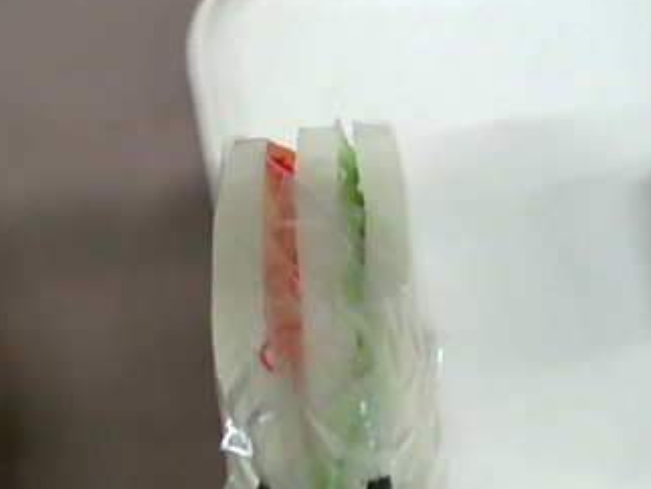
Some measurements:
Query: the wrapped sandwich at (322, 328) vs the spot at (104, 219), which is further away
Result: spot at (104, 219)
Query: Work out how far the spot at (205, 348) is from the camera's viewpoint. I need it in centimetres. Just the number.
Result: 33.1
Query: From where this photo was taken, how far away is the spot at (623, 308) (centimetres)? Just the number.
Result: 30.8
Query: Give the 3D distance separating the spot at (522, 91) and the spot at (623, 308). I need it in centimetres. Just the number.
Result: 9.8
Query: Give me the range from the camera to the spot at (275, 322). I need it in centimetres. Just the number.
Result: 16.4
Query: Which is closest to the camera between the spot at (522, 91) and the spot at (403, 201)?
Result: spot at (403, 201)
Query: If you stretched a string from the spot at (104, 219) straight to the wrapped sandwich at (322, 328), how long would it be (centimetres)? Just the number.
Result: 18.2
